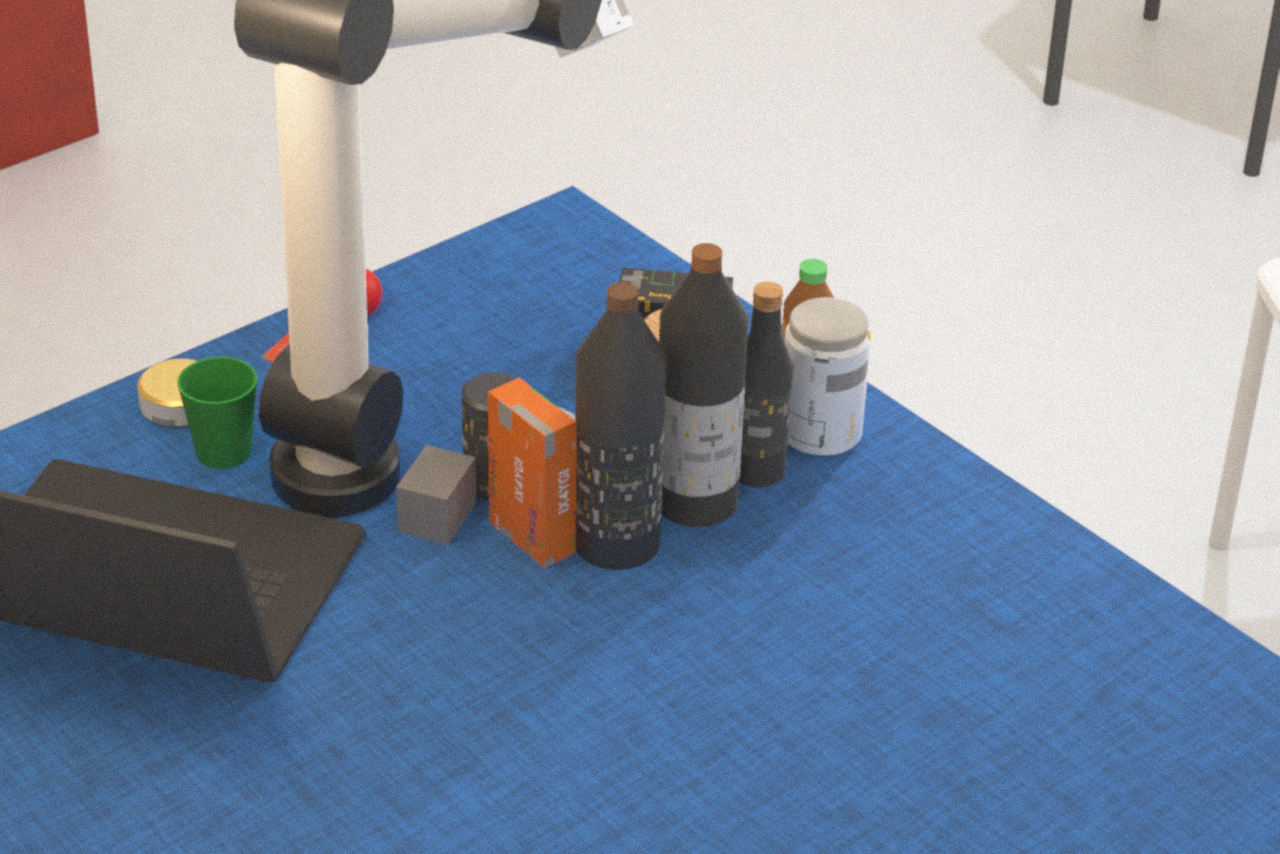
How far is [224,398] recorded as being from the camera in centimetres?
289.7

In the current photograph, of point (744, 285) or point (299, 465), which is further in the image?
point (744, 285)

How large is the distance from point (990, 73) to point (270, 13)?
8.271 ft

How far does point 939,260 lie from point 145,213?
4.181ft

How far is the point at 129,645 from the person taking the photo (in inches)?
103.97

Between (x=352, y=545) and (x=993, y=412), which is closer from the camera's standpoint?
(x=352, y=545)

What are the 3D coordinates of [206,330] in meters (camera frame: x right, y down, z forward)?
(-0.657, -0.146, 4.152)

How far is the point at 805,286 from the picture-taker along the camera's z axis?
291.2 cm

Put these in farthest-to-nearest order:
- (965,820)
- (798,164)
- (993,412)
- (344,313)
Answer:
(798,164) → (993,412) → (344,313) → (965,820)

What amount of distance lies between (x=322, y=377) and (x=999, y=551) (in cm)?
71.0

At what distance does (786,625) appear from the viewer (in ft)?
8.86

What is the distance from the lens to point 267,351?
3.04 m

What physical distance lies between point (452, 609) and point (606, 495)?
0.19 meters

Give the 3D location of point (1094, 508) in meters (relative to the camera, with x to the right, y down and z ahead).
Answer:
(0.640, 0.115, 3.859)

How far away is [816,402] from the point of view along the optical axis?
287.0 cm

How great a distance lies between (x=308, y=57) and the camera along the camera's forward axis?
2.51m

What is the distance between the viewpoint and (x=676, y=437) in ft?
9.05

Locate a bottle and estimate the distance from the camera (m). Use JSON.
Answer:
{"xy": [703, 393], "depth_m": 2.715}
